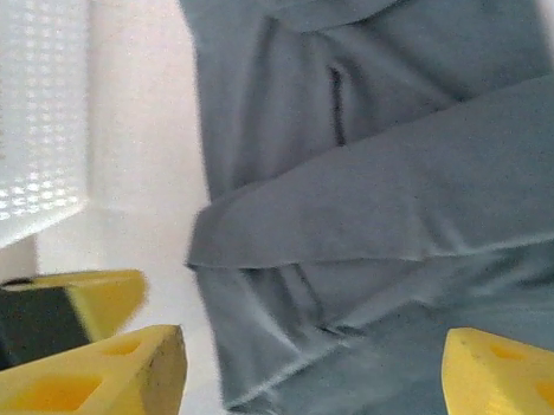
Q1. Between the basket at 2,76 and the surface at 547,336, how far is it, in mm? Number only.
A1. 412

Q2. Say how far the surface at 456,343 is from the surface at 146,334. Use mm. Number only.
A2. 58

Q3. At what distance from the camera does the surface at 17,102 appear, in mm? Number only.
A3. 392

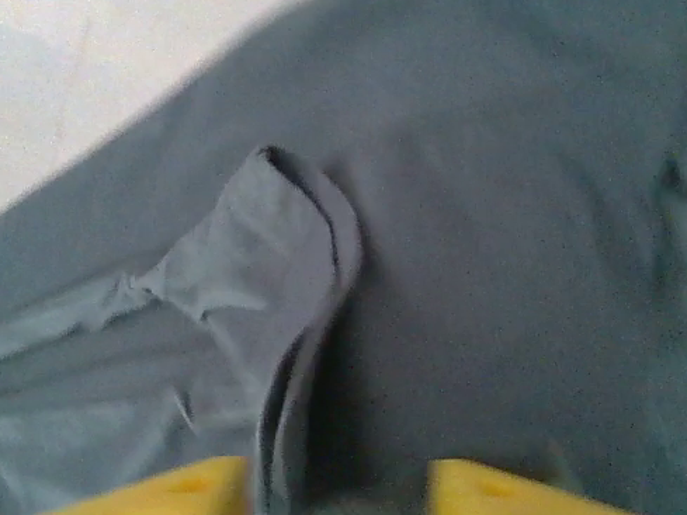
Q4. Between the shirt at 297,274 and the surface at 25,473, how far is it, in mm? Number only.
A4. 246

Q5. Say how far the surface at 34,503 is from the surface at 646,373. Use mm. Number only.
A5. 345

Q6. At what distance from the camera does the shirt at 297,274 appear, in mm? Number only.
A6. 227

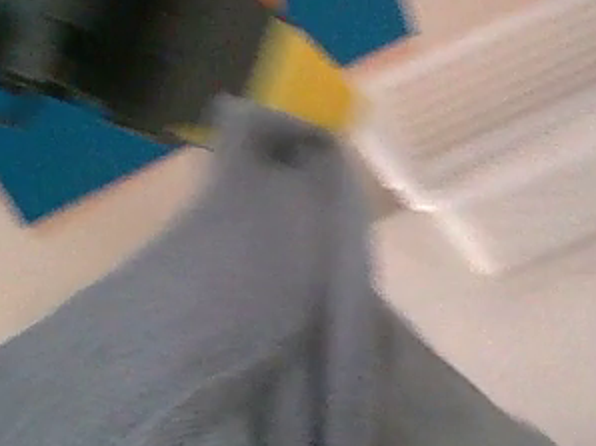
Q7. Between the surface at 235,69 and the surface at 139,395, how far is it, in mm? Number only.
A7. 187

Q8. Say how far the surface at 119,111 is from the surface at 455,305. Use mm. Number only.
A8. 412

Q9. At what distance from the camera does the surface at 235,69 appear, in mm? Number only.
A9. 253

